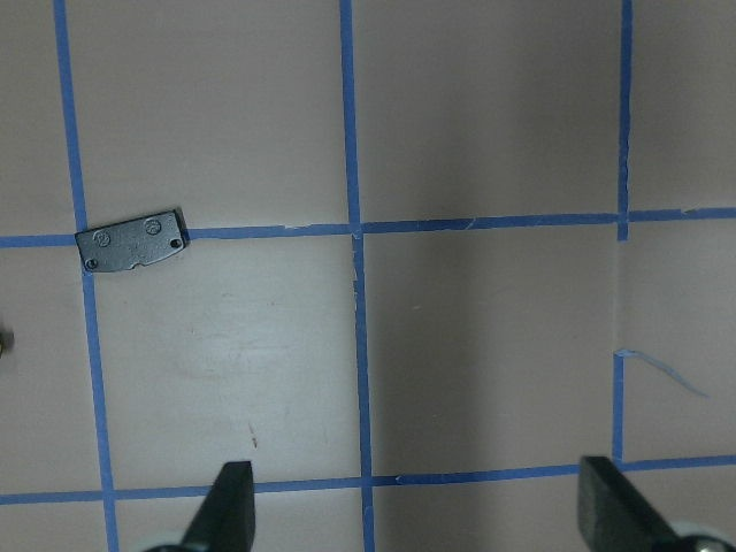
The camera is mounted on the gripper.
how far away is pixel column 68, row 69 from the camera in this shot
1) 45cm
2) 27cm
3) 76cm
1)
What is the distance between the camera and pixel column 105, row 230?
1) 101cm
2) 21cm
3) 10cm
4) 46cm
4)
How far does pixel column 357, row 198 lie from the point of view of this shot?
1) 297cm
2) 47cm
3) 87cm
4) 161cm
2)
